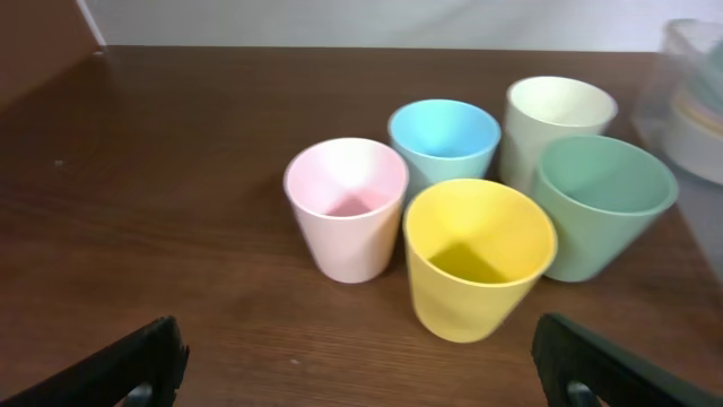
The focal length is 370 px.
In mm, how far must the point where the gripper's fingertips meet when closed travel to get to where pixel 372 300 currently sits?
168

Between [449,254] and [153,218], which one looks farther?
[153,218]

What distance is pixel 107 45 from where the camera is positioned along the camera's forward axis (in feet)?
2.119

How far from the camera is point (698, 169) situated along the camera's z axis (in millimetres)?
320

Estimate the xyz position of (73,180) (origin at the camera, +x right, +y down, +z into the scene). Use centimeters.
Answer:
(-29.8, -2.5, 37.3)

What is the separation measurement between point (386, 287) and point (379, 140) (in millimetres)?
186

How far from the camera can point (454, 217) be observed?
23.3 cm

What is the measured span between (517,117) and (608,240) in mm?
112

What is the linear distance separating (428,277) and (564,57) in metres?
0.500

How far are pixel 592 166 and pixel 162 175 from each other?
38.5 centimetres

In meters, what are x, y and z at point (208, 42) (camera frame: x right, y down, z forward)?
(-0.264, -0.275, 0.619)

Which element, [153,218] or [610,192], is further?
[153,218]

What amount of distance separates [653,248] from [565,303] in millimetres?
97

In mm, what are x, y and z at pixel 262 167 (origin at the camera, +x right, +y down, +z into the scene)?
(-103, -37, 374)

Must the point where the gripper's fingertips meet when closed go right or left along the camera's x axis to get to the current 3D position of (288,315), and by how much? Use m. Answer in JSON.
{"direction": "left", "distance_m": 0.051}

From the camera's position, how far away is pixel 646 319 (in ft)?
0.789

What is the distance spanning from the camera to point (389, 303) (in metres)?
0.257

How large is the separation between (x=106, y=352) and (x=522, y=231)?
202 millimetres

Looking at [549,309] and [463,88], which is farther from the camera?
[463,88]

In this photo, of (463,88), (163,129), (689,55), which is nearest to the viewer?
(689,55)

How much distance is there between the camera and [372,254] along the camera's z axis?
0.793 feet

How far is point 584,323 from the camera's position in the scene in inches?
9.45

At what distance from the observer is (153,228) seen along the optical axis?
0.319 m

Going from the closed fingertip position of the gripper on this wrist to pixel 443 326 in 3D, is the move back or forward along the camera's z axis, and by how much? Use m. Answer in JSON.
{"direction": "forward", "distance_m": 0.123}

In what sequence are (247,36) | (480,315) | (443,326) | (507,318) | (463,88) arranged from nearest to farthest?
(480,315) < (443,326) < (507,318) < (463,88) < (247,36)

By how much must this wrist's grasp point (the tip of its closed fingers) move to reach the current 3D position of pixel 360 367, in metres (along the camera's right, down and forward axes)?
(-0.001, 0.067, 0.130)

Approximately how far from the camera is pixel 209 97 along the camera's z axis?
0.488 meters
